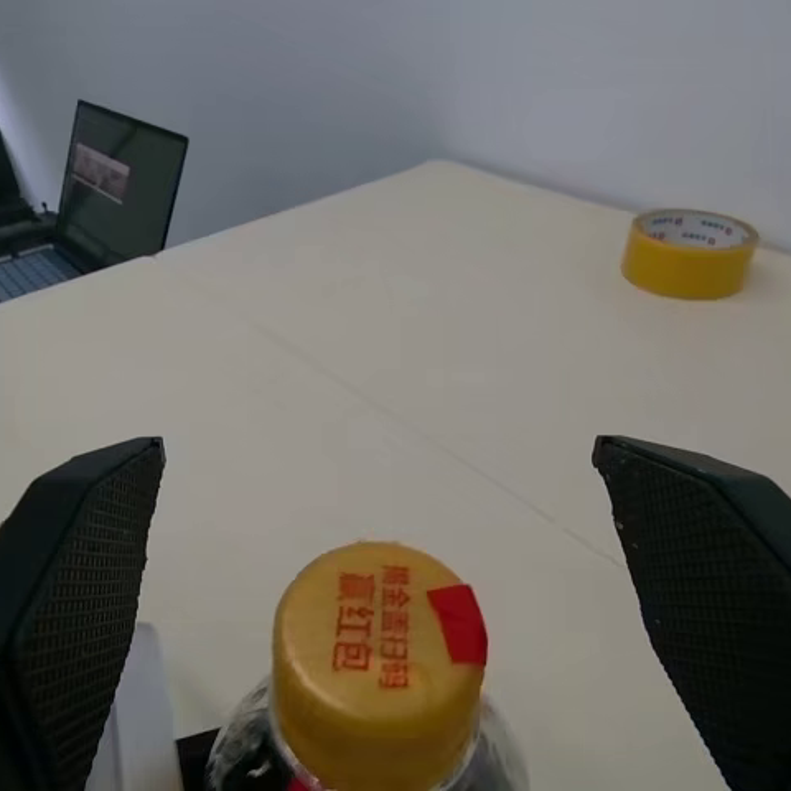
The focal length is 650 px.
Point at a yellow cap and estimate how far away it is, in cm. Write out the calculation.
Location: (381, 638)
Opposite edges: (272, 665), (483, 665)
Span in the image = 483 − 272 = 211 px
Physical span ≈ 2.9 cm
Distance = focal length × physical span / span in the image = 650 × 2.9 / 211 = 8.9 cm
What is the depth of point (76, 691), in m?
0.069
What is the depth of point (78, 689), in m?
0.069
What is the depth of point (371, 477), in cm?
33.7
